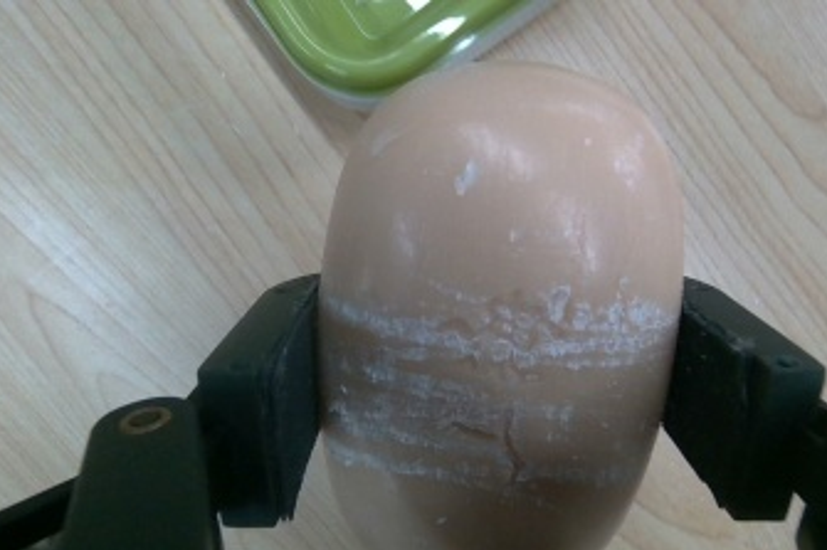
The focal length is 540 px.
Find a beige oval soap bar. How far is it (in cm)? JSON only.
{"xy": [502, 297], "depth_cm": 7.3}
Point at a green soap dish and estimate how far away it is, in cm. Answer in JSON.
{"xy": [359, 43], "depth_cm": 12.7}
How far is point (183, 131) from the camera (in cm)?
15.5
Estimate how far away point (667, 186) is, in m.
0.078
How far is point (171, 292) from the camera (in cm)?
16.2
